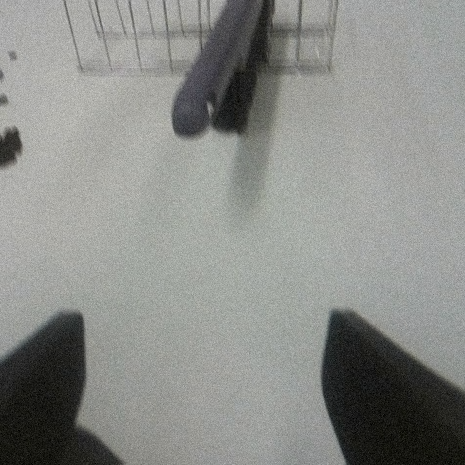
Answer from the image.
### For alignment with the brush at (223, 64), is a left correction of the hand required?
Nope.

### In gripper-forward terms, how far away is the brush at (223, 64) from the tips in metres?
0.278

